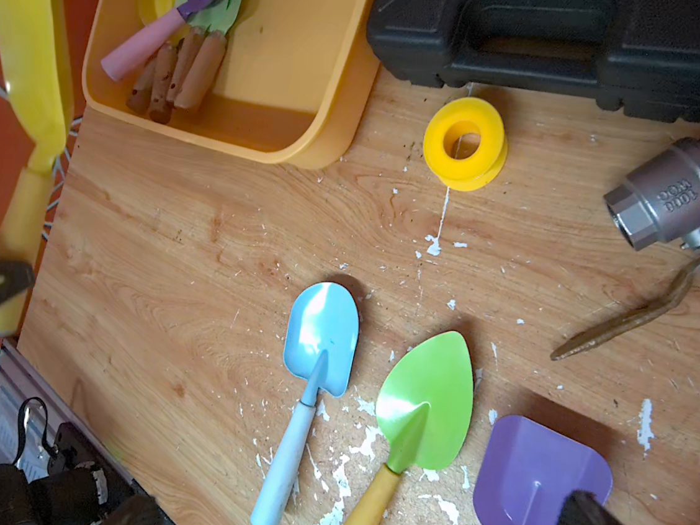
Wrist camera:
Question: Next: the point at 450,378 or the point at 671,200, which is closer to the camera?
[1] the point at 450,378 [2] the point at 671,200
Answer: [2] the point at 671,200

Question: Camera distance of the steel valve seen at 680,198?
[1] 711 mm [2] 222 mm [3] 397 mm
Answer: [2] 222 mm

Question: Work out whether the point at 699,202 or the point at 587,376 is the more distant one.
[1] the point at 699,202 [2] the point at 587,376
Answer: [2] the point at 587,376

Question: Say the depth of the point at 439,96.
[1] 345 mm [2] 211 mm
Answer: [1] 345 mm

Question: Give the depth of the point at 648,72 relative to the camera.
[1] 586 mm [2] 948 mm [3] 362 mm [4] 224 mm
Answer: [4] 224 mm

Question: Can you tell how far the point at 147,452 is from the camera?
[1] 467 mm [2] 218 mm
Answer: [1] 467 mm

